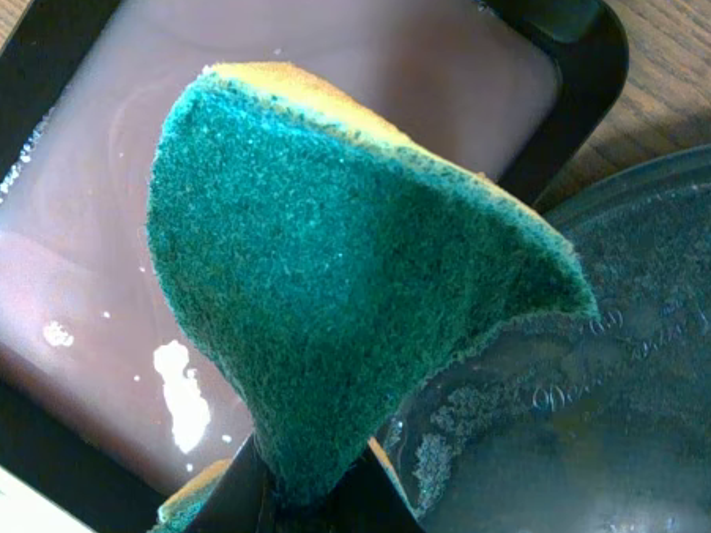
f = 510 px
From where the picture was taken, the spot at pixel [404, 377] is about 7.1 cm away.
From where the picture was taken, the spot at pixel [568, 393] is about 23.9 cm away.
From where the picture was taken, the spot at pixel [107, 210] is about 21.6 cm away.
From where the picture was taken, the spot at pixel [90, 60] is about 20.8 cm away.
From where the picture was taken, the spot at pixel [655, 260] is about 23.3 cm away.
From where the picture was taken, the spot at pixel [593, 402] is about 24.0 cm away.
